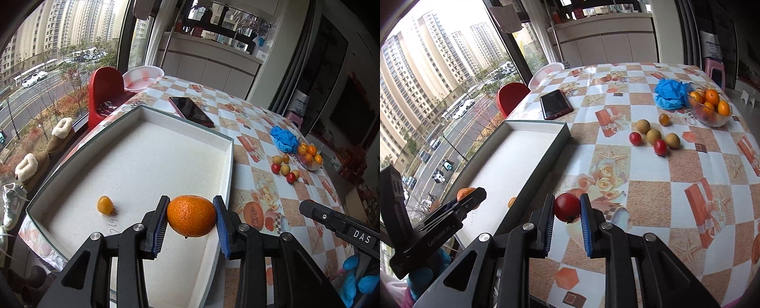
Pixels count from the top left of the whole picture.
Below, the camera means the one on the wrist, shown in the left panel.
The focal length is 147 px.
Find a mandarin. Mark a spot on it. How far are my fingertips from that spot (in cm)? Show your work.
Where the fingertips would meet: at (191, 200), depth: about 13.1 cm
Mandarin: at (191, 215), depth: about 9.1 cm
Forward = object depth - fingertip depth = 9.1 - 13.1 = -4.0 cm
Right of the fingertips: about 0.0 cm
Down from the fingertips: about 0.0 cm
Distance = sqrt(forward^2 + right^2 + down^2) = sqrt((-4.0)^2 + 0.0^2 + 0.0^2) = 4.0 cm
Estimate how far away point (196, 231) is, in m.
0.091
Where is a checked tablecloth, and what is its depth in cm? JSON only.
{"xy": [261, 133], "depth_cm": 43.6}
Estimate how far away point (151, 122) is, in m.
0.302
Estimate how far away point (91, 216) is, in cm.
13.7
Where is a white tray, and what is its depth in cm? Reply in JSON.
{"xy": [152, 152], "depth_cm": 24.3}
